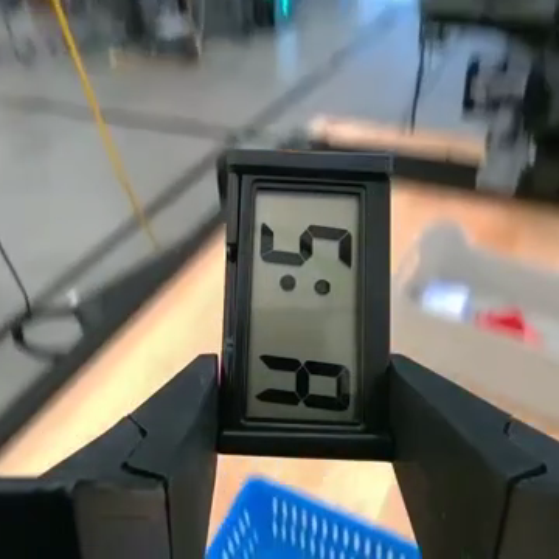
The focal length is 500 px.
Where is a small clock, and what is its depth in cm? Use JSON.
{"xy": [306, 323], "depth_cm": 10.2}
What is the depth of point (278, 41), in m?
4.38
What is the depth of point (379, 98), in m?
3.15
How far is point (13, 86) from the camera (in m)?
4.05
